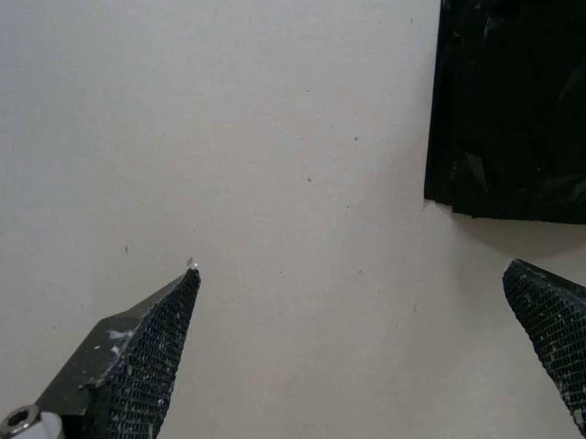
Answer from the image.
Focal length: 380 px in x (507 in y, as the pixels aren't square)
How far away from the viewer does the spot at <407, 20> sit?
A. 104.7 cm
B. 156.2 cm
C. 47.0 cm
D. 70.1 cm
C.
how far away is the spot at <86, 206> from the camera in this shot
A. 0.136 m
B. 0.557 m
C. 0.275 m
B.
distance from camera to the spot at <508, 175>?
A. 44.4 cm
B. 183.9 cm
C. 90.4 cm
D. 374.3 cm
A.
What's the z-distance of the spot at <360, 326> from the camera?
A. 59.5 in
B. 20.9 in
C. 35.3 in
B.
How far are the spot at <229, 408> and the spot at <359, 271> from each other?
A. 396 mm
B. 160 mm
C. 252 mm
C.
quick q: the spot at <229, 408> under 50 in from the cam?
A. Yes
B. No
A.
